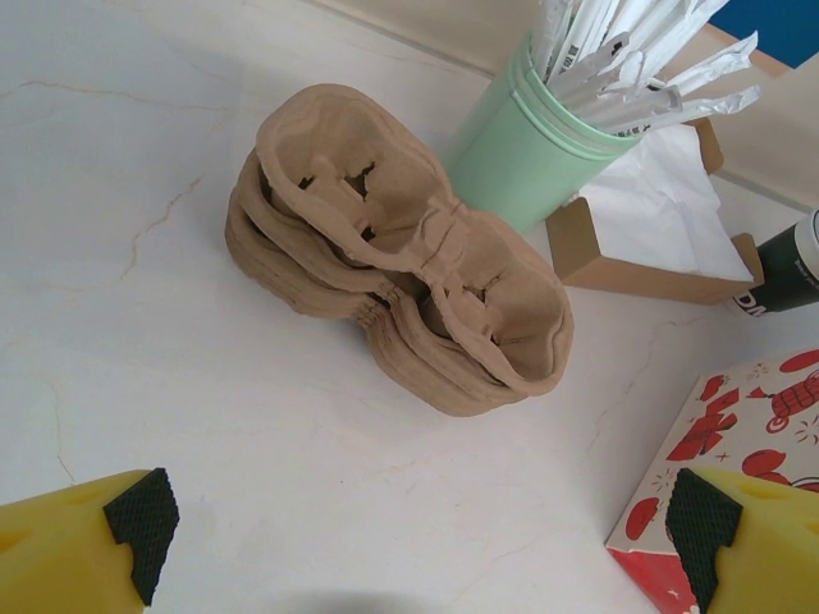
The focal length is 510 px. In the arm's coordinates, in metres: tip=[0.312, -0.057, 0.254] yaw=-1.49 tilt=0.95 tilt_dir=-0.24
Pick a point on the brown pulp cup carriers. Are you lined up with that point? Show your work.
Brown pulp cup carriers: at (396, 256)
Spot straight below the gripper: (255, 526)
Offset right in the picture ≈ 0.040 m
Offset up in the picture ≈ 0.124 m
Picture right, in the arm's axes = (cos(yaw), sin(yaw)) = (cos(-1.49), sin(-1.49)) = (0.081, -0.997)
Picture up, in the arm's axes = (-sin(yaw), cos(yaw)) = (0.997, 0.081)
Move = offset right × picture right + offset up × picture up = 0.040 × (0.081, -0.997) + 0.124 × (0.997, 0.081) = (0.127, -0.030) m
Target = tip + move = (0.312, -0.057) + (0.127, -0.030) = (0.439, -0.087) m
Length of the move = √(0.127² + (-0.030)²) = 0.130 m
Lined up (within 0.02 m)? 0.130 ≥ 0.02, so no
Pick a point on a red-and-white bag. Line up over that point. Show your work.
Red-and-white bag: at (730, 448)
Spot straight below the gripper: (255, 526)
Offset right in the picture ≈ 0.310 m
Offset up in the picture ≈ 0.048 m
Picture right, in the arm's axes = (cos(yaw), sin(yaw)) = (cos(-1.49), sin(-1.49)) = (0.081, -0.997)
Picture up, in the arm's axes = (-sin(yaw), cos(yaw)) = (0.997, 0.081)
Move = offset right × picture right + offset up × picture up = 0.310 × (0.081, -0.997) + 0.048 × (0.997, 0.081) = (0.073, -0.305) m
Target = tip + move = (0.312, -0.057) + (0.073, -0.305) = (0.385, -0.362) m
Length of the move = √(0.073² + (-0.305)²) = 0.314 m
Lined up to begin with (within 0.02 m)? 0.314 ≥ 0.02, so no
